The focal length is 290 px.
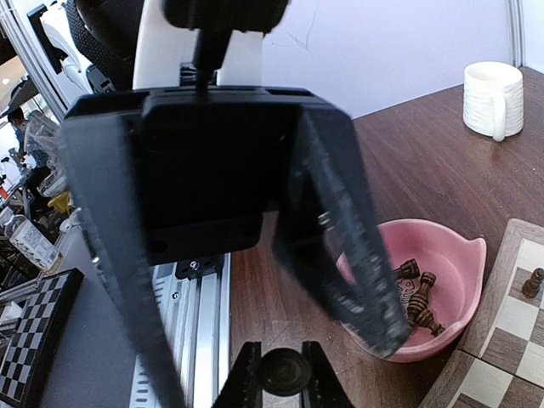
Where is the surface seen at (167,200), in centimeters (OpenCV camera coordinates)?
(-3.9, -0.1, 9.8)

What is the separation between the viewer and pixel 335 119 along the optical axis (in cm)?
9.4

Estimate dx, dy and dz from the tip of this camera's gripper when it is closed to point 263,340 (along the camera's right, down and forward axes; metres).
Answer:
(-0.013, 0.080, 0.166)

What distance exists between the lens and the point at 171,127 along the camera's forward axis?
0.272ft

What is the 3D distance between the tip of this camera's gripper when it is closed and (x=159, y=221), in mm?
66

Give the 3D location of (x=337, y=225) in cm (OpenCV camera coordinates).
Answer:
(1.8, 0.7, 8.2)

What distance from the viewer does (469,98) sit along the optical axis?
33.2 centimetres

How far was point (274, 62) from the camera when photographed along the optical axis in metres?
0.492

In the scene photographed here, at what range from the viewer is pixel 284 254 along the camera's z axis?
124 mm

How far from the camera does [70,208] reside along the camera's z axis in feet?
2.255

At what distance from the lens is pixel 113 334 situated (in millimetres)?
325

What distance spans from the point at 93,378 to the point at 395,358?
35.9cm

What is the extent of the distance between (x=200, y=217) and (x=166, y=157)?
0.030 metres

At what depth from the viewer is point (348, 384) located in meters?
0.198

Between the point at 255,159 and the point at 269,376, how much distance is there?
0.236ft

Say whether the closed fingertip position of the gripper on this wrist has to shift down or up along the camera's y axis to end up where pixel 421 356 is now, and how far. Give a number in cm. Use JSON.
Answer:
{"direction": "down", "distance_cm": 6.1}

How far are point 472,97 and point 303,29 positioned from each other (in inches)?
12.22

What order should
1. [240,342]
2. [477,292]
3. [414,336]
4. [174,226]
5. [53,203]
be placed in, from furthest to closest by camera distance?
1. [53,203]
2. [240,342]
3. [414,336]
4. [477,292]
5. [174,226]

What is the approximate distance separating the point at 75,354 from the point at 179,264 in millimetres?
228

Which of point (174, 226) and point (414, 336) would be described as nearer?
point (174, 226)

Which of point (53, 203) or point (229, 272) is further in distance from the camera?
point (53, 203)

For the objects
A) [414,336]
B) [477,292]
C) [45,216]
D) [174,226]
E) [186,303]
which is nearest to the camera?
[174,226]

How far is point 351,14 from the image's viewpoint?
441 millimetres

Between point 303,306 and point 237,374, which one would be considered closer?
point 237,374

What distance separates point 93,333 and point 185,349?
0.188 m

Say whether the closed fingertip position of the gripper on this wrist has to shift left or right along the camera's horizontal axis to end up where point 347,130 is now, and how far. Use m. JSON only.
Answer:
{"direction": "right", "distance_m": 0.022}

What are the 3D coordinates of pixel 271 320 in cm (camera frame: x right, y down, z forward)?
(-0.5, 11.8, 27.3)
